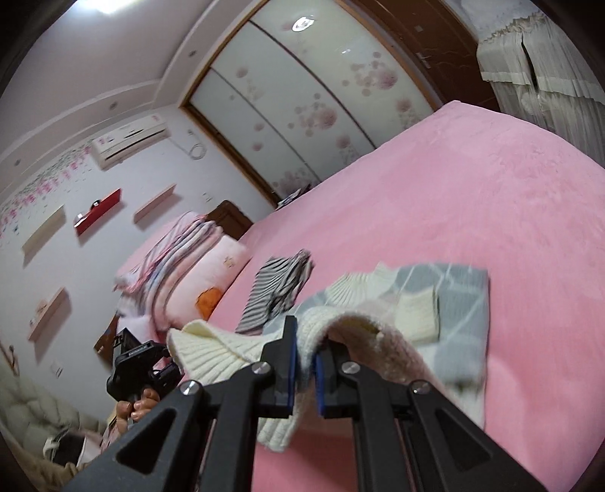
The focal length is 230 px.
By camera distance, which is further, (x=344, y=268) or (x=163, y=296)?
(x=163, y=296)

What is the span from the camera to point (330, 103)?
1.742 metres

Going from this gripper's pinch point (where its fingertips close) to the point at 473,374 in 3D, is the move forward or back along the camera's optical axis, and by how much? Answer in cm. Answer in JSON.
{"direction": "forward", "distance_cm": 4.3}

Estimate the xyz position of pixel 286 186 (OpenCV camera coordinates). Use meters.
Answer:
(-0.194, -0.852, 2.551)

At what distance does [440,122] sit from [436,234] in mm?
855

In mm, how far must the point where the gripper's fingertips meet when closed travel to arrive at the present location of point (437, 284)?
266

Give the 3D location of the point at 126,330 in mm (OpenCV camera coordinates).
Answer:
(-345, 134, 339)

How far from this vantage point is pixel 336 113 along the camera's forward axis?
5.878 ft

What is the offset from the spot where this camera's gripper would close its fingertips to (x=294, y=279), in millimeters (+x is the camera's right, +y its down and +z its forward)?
(-27, 15, 522)

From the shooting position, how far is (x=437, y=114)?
933mm

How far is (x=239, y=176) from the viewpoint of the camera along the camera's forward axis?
247.5 centimetres

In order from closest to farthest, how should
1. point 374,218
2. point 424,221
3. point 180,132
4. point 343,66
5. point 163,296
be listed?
point 424,221 → point 374,218 → point 163,296 → point 343,66 → point 180,132

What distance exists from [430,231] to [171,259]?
107.8 centimetres

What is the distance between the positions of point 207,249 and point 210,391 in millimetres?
1221

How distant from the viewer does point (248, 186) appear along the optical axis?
99.37 inches

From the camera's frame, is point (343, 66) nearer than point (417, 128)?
No

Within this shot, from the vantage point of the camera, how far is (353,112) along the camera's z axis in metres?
1.739

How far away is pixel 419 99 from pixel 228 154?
6.939 feet

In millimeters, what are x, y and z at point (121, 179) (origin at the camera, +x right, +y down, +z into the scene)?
(-1575, -705, 1455)

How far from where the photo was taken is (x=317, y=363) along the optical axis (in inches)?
3.39

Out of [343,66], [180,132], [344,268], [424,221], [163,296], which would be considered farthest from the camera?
[180,132]

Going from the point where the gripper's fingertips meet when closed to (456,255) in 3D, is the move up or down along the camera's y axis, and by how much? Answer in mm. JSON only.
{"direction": "up", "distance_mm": 46}

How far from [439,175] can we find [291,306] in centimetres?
53.7

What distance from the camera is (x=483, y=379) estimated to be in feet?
0.528

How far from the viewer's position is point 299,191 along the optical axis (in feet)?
7.345

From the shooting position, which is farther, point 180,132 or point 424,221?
point 180,132

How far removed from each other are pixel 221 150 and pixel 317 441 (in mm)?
2823
